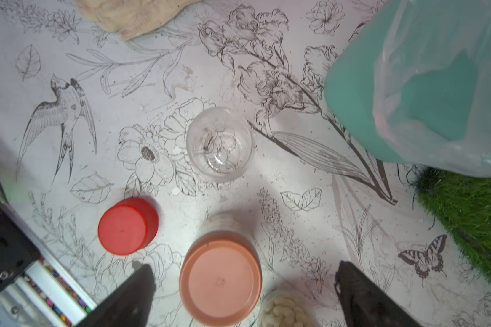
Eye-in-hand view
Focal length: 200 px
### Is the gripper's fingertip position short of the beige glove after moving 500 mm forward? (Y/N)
N

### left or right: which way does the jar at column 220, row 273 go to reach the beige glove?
left

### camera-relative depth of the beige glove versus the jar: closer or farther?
farther

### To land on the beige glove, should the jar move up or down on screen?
up

